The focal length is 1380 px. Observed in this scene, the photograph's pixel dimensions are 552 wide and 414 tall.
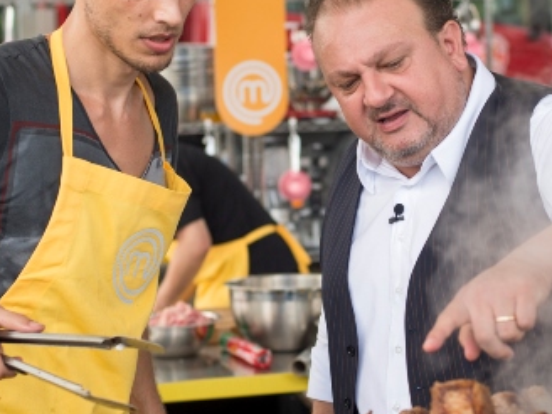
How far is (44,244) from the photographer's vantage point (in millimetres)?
2595

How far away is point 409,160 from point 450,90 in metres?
0.16

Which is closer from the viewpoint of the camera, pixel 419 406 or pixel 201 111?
pixel 419 406

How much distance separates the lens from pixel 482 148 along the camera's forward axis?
2644mm

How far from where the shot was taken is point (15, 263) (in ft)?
8.56

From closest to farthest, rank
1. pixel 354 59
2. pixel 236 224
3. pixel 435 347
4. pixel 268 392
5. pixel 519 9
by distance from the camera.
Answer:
pixel 435 347 → pixel 354 59 → pixel 268 392 → pixel 236 224 → pixel 519 9

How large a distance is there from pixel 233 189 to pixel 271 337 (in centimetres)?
114

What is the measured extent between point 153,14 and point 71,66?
220mm

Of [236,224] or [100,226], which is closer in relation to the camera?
[100,226]

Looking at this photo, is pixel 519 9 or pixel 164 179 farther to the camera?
pixel 519 9

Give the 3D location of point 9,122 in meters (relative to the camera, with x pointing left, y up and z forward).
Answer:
(0.49, 0.16, 2.58)

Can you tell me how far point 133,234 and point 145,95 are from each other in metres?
0.33

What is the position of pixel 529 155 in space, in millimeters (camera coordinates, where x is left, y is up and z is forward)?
(-488, 99, 2635)

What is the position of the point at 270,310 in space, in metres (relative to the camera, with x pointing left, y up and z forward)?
(0.02, -0.34, 4.58)

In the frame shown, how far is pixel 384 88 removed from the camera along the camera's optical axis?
2603mm

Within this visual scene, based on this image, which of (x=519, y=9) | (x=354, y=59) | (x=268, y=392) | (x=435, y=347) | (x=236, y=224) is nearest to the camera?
(x=435, y=347)

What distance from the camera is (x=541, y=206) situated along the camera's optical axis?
263cm

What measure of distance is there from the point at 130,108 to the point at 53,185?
0.29 m

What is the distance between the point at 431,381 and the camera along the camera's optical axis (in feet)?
8.69

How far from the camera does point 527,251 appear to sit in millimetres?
2145

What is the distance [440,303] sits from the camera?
2.60 meters

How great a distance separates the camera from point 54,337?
6.74 feet

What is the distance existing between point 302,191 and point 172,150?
3632 mm
